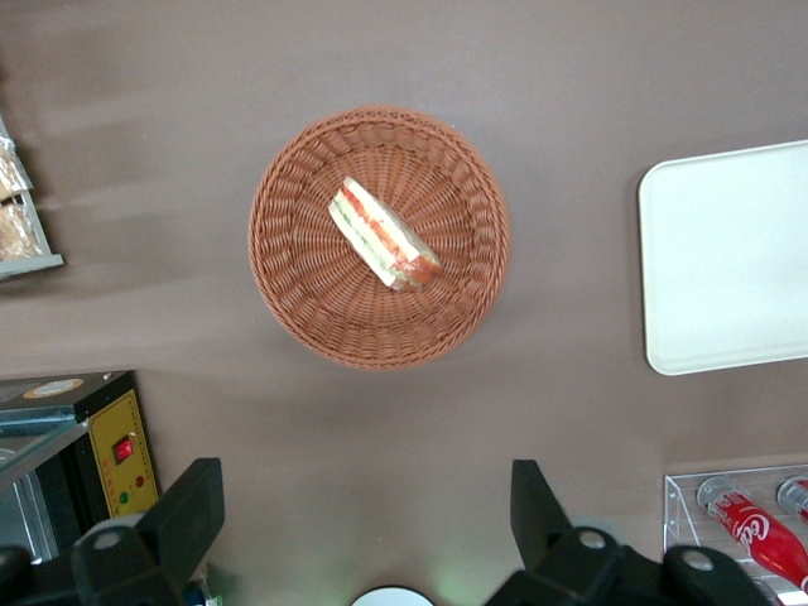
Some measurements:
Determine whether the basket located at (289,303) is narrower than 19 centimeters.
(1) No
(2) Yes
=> (1)
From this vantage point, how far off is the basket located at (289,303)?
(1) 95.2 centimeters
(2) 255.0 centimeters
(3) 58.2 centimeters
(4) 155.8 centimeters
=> (3)
